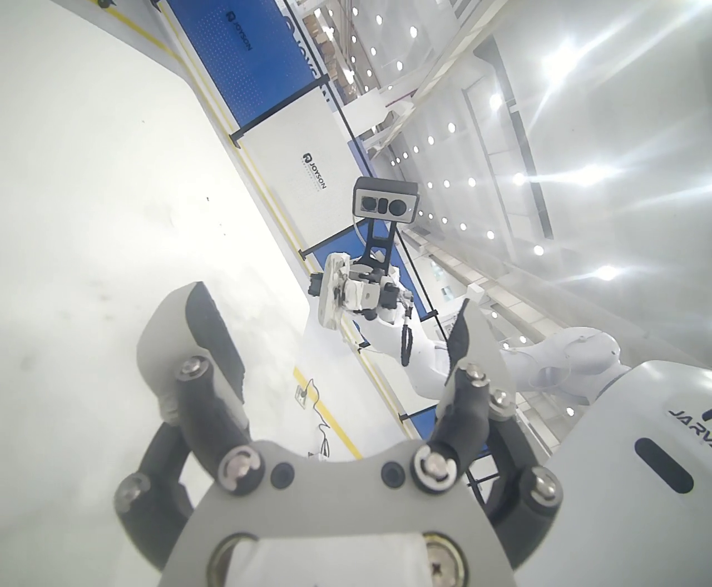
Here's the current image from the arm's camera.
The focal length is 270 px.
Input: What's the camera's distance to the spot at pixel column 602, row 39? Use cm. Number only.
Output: 249.2
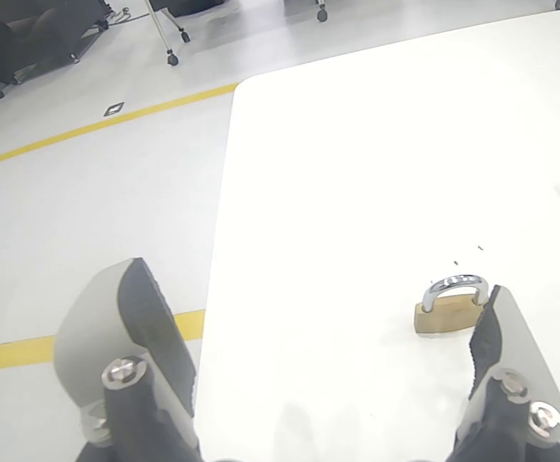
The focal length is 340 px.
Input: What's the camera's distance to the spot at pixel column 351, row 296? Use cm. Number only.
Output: 25.0
